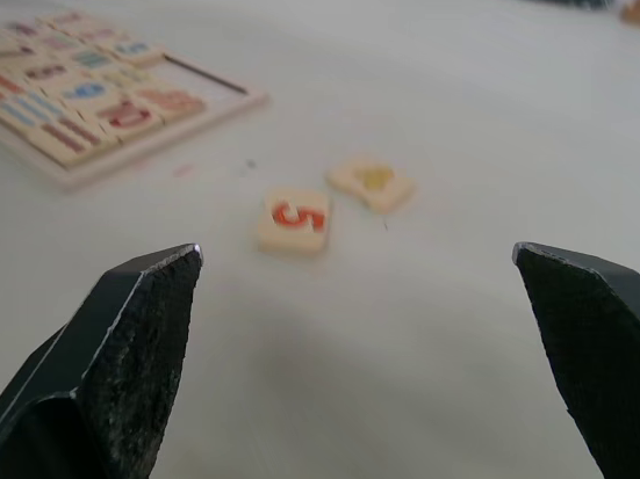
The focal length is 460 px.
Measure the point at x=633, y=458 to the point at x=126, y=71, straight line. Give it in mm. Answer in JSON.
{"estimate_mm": 288}
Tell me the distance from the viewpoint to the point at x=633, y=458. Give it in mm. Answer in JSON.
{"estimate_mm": 66}
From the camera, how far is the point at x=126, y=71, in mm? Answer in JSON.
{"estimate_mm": 265}
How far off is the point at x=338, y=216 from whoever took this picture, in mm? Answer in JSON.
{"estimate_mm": 189}
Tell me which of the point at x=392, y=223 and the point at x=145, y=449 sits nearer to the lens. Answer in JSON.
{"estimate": "point at x=145, y=449"}
